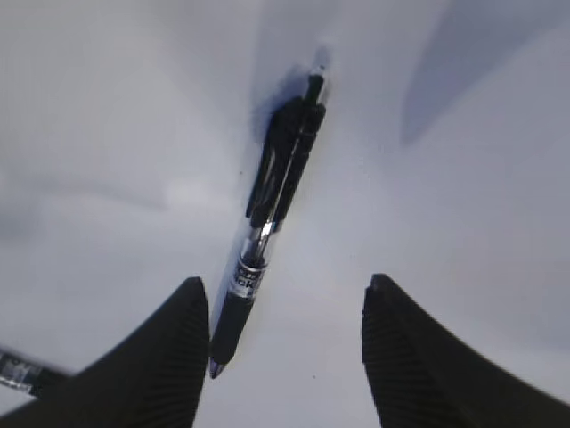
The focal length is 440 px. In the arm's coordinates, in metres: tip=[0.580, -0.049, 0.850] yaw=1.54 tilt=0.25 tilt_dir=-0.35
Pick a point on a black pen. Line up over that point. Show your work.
Black pen: at (275, 191)
Going straight down, the gripper lands at: (290, 199)
Error right in the image ≈ -0.005 m
Error up in the image ≈ 0.003 m
Image right, in the arm's axes = (cos(yaw), sin(yaw)) = (cos(1.54), sin(1.54)) = (0.031, 1.000)
Image up, in the arm's axes = (-sin(yaw), cos(yaw)) = (-1.000, 0.031)
Move = error right × image right + error up × image up = -0.005 × (0.031, 1.000) + 0.003 × (-1.000, 0.031) = (-0.003, -0.005) m
Goal = tip + move = (0.580, -0.049) + (-0.003, -0.005) = (0.577, -0.054) m
Distance to move = √((-0.003)² + (-0.005)²) = 0.006 m
Lined up already (within 0.02 m)? 0.006 < 0.02, so yes
